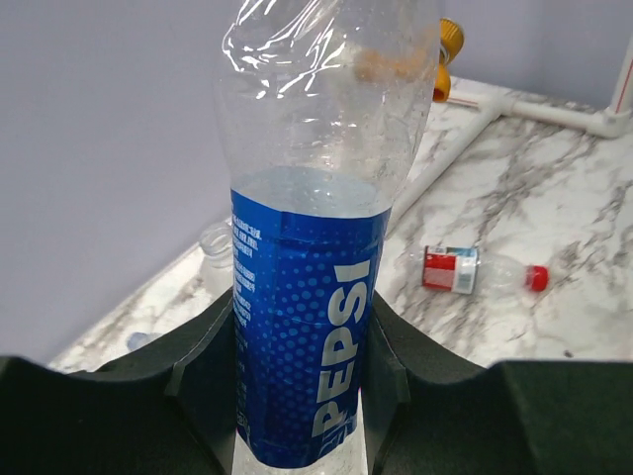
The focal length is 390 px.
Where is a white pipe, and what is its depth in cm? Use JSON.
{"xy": [413, 190], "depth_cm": 64.4}
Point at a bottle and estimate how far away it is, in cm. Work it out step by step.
Pixel: (451, 269)
Edge pixels: (422, 265), (548, 278)
Apparent span = √((548 − 422)² + (278 − 265)²) = 127 px
Real span ≈ 15.5 cm
Depth = focal length × real span ÷ apparent span = 390 × 15.5 ÷ 127 = 47.6 cm
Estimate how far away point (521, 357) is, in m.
0.451
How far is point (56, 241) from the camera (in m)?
0.583
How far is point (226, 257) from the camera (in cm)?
39.1
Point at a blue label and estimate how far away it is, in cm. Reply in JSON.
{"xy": [307, 269], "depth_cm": 8.9}
